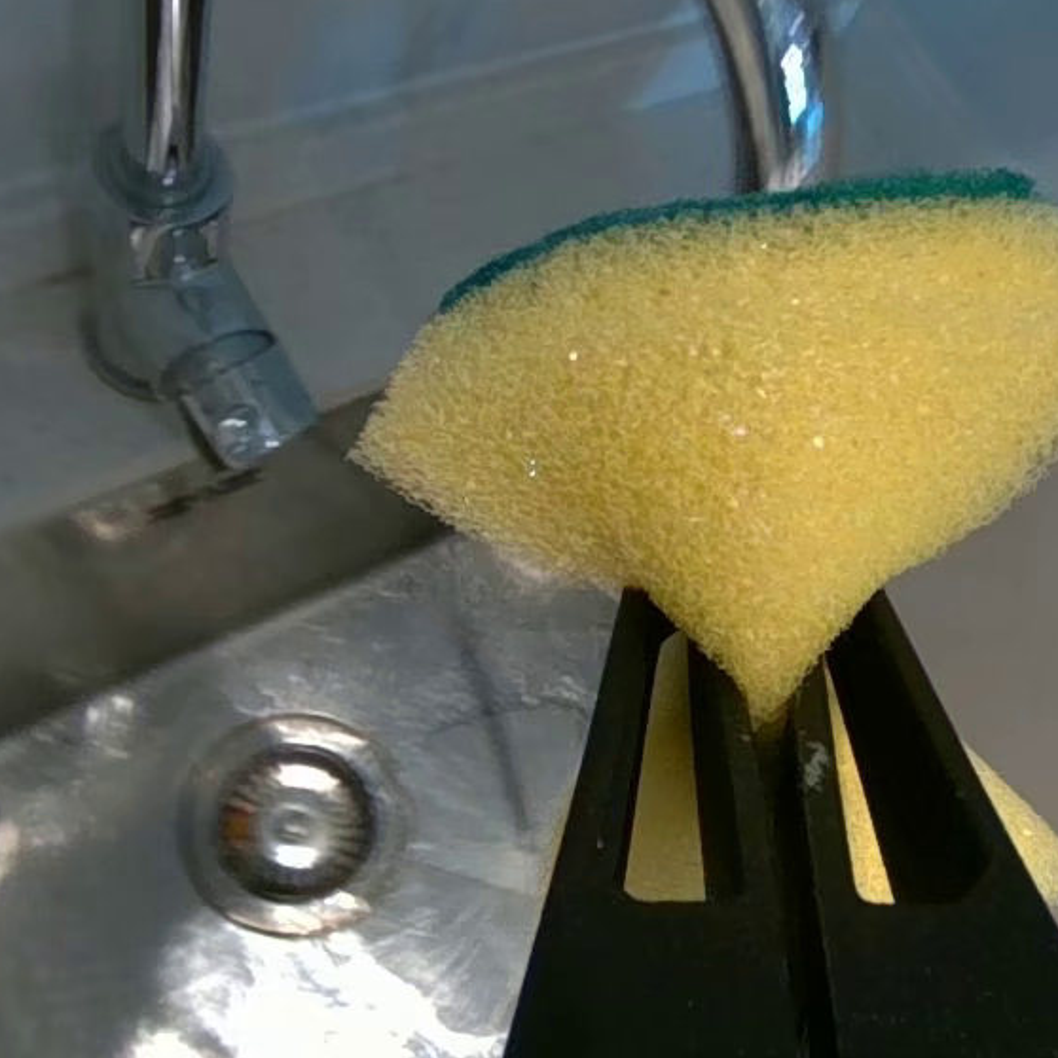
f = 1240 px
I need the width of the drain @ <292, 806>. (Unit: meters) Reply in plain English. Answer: I'd say 0.10 m.
